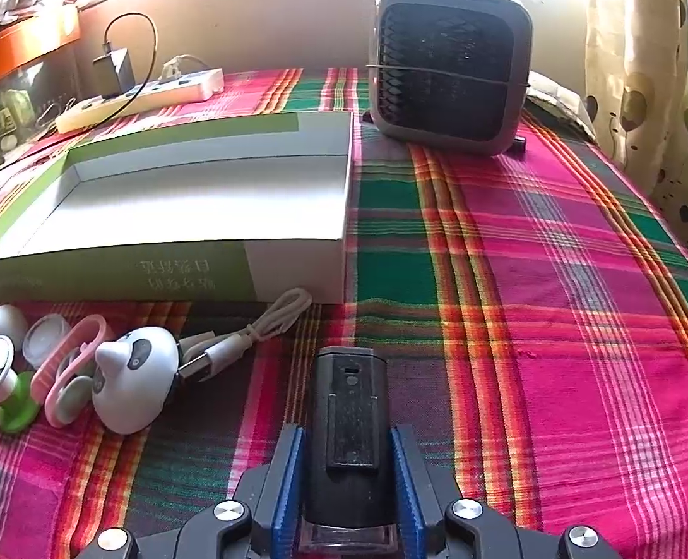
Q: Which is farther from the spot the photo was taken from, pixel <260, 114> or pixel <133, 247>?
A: pixel <260, 114>
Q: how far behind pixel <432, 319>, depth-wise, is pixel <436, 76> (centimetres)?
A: about 8.2 cm
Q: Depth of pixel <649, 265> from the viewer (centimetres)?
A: about 19.6 cm
